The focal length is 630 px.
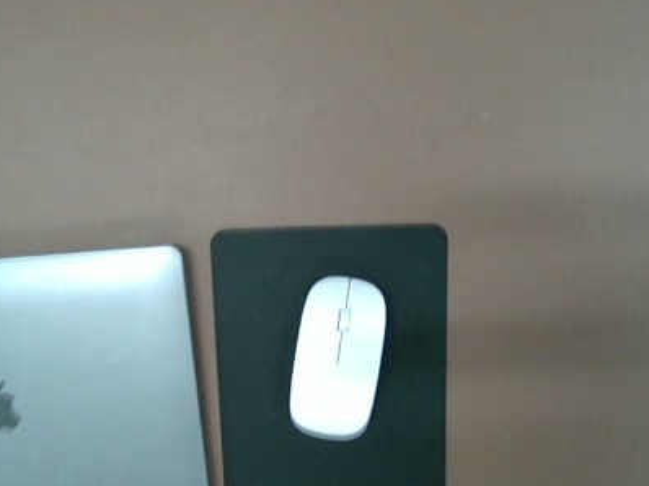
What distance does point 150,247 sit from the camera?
17.37 inches

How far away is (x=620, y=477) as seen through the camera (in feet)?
1.450

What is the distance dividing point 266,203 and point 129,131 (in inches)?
4.17

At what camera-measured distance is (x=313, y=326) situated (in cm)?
42.9

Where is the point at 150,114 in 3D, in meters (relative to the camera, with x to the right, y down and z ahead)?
(-0.118, -0.086, 0.436)

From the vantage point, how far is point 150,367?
44.1cm

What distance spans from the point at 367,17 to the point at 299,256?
16.3 cm

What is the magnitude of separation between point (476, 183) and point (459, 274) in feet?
0.205

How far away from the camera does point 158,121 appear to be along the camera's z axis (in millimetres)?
436

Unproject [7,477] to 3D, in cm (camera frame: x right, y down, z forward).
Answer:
(-24.0, 17.7, 45.5)

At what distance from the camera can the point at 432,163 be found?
43.2cm

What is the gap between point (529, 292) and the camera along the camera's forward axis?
1.429 ft

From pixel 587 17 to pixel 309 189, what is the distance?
210 mm

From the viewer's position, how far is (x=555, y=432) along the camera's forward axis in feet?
1.450
